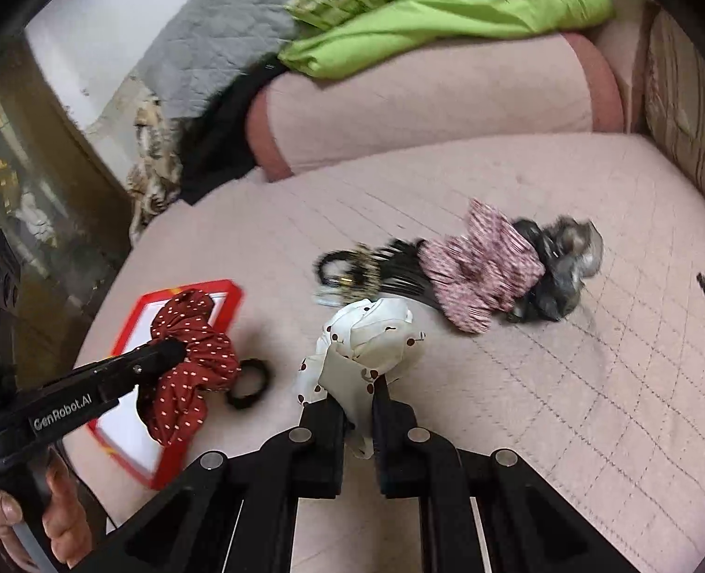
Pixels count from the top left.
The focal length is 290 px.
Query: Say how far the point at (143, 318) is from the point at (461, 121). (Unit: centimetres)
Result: I'd say 65.8 cm.
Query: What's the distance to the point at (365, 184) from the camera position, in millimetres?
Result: That's 414 mm.
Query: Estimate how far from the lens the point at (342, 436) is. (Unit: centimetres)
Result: That's 8.1 cm.
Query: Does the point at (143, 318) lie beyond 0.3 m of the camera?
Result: yes
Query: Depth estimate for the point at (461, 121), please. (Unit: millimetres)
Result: 416 mm, roughly.
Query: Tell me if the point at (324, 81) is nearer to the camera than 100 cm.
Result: yes
